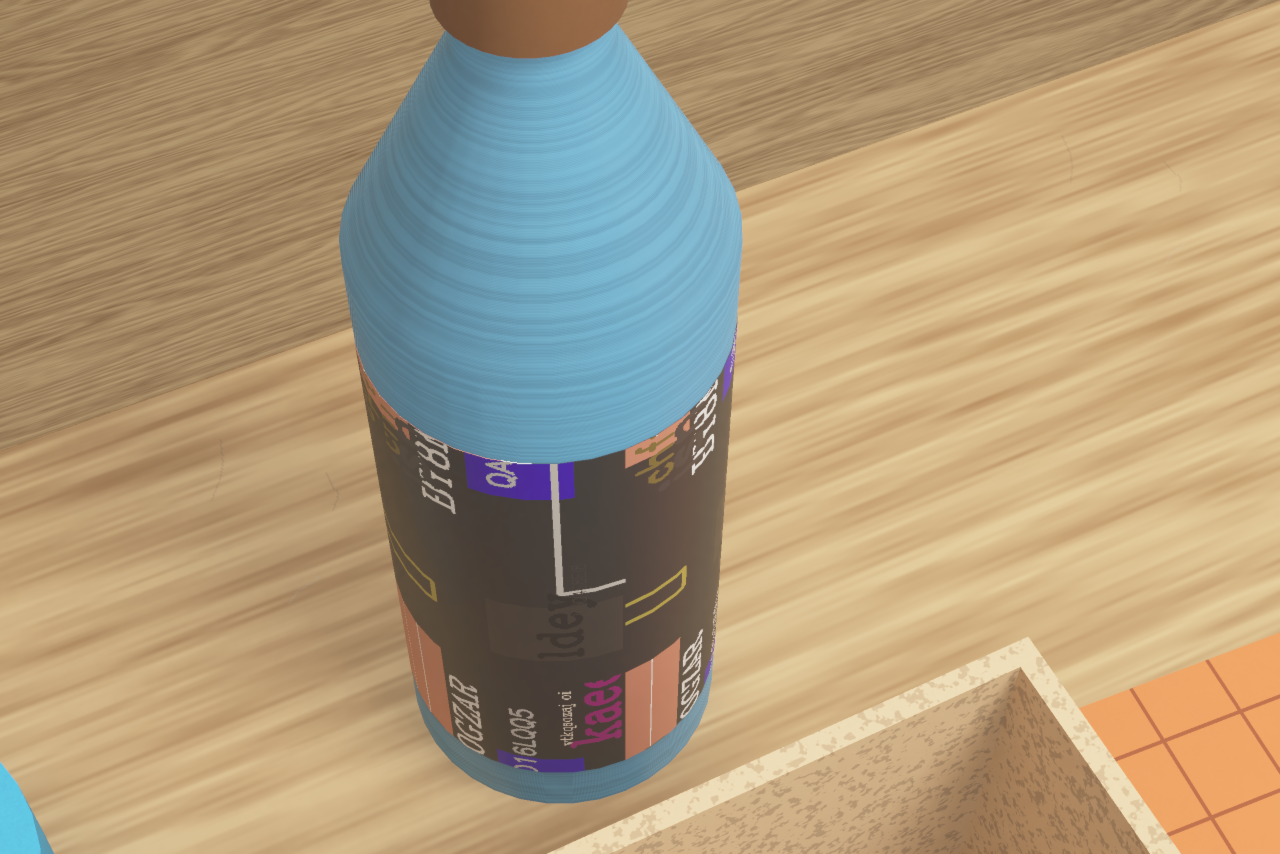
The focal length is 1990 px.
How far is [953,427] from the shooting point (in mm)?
500

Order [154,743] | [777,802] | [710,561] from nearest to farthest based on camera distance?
[777,802] < [710,561] < [154,743]

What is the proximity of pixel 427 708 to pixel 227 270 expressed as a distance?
50.33 inches

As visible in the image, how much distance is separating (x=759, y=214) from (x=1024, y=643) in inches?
9.45

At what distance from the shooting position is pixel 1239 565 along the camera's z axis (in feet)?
1.563

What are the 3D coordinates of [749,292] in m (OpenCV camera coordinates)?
(0.029, -0.036, 0.526)

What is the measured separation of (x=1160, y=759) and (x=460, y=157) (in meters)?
0.232

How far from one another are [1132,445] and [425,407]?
22.9cm

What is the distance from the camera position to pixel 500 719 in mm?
411

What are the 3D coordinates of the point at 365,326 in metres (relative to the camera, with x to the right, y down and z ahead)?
(-0.046, -0.017, 0.331)

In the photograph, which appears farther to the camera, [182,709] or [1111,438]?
[1111,438]

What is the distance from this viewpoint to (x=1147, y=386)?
50.8 centimetres

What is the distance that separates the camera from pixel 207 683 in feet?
1.495

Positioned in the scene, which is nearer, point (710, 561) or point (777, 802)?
point (777, 802)

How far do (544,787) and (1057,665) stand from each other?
0.122 meters

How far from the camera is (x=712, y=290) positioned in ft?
1.072

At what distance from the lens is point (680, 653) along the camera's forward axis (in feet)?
1.340

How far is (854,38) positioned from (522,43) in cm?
159.7

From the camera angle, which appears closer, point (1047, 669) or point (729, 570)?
point (1047, 669)

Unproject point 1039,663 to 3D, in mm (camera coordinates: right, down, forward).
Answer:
(64, 38, 322)

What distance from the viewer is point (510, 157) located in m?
0.301

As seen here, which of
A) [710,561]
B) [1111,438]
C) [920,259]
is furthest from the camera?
[920,259]

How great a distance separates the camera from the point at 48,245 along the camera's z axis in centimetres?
168.1
